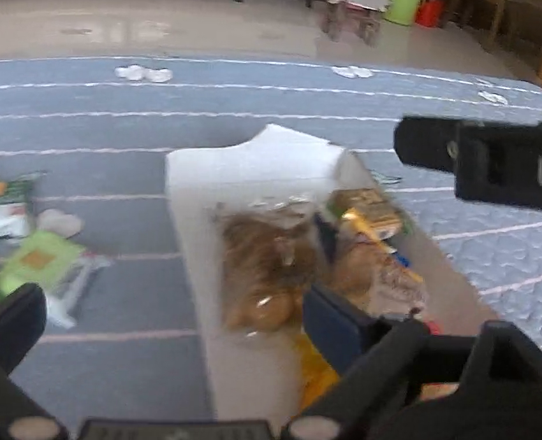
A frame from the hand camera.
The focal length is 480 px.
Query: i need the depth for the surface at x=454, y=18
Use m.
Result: 3.016 m from the camera.
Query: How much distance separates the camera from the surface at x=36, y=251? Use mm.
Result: The depth is 274 mm.
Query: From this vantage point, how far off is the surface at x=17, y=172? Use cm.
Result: 34.7 cm or so.
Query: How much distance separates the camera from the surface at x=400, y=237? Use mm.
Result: Somewhere near 344 mm.
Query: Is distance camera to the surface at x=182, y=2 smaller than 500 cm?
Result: yes
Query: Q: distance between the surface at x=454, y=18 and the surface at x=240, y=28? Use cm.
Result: It's about 179.5 cm.
